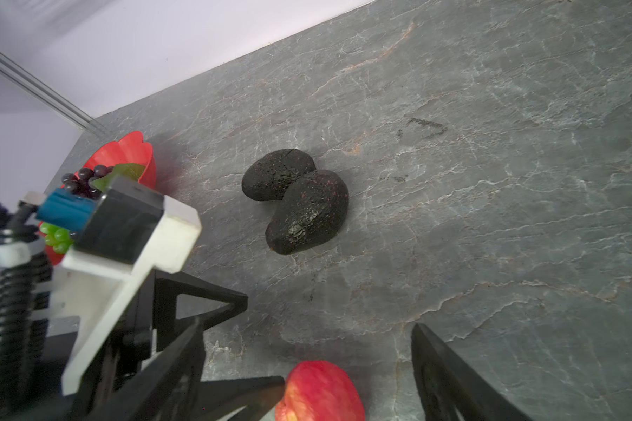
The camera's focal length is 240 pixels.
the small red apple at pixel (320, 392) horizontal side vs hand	Right.
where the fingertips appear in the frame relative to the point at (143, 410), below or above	Above.
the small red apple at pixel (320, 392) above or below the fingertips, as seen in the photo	Below.
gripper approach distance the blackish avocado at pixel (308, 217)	12 cm.
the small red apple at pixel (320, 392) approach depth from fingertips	2 cm.
